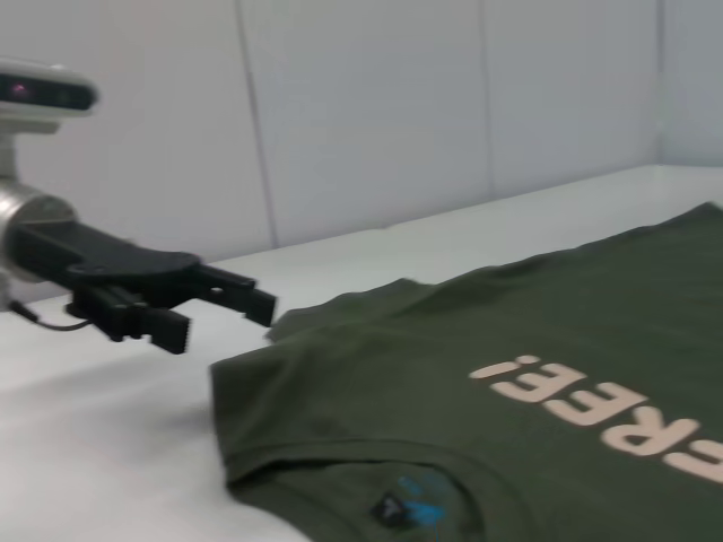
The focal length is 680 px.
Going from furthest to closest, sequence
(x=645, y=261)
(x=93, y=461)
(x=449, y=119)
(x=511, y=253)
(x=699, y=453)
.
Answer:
(x=449, y=119) > (x=511, y=253) > (x=645, y=261) > (x=93, y=461) > (x=699, y=453)

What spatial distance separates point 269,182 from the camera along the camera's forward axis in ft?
3.034

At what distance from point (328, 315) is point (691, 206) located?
57.0cm

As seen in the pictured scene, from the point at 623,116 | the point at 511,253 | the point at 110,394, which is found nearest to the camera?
the point at 110,394

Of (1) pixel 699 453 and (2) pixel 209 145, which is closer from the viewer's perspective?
(1) pixel 699 453

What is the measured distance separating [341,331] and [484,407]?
0.536ft

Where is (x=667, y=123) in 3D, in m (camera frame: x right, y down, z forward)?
(0.541, -0.271, 1.250)

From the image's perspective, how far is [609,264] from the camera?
0.670m

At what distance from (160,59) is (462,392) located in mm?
603

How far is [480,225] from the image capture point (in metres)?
0.935

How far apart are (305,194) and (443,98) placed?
263 mm

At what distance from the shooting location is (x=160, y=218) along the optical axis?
86.6cm

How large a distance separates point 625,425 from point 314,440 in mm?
171

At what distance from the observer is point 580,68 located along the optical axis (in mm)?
1144

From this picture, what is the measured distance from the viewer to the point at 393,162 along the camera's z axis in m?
1.010

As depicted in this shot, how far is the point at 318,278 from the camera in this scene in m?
0.754

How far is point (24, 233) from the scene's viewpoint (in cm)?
43.0

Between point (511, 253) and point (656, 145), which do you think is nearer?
point (511, 253)

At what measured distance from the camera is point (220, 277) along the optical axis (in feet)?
1.496

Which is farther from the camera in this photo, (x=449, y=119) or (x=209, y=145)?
(x=449, y=119)

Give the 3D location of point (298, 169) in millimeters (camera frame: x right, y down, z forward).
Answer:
(-95, -143, 941)

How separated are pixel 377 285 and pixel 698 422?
0.378 meters

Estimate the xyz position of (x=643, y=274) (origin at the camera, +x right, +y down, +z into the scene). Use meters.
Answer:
(0.251, 0.001, 0.628)
